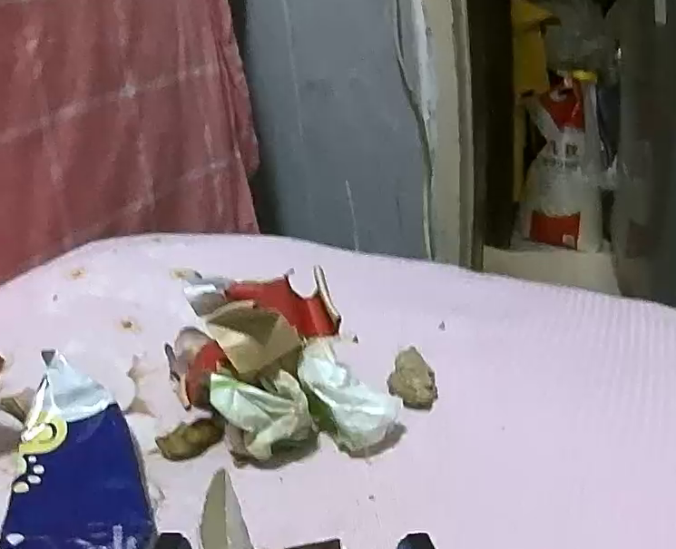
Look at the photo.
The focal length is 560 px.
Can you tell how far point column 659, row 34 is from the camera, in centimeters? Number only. 86.6
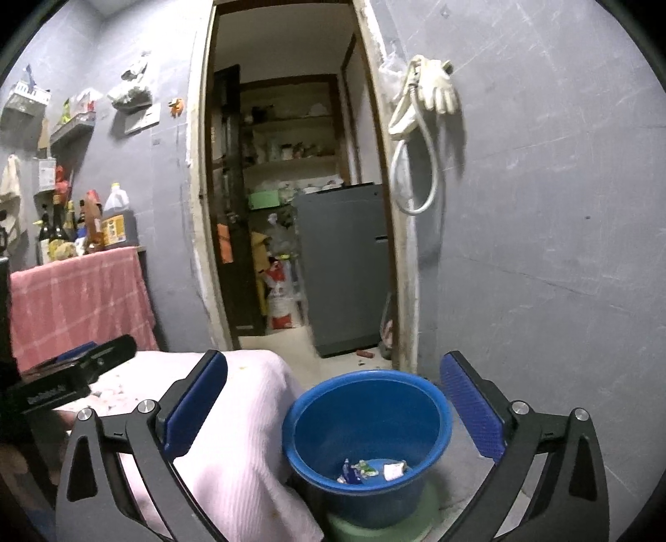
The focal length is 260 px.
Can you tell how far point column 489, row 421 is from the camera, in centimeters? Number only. 6.3
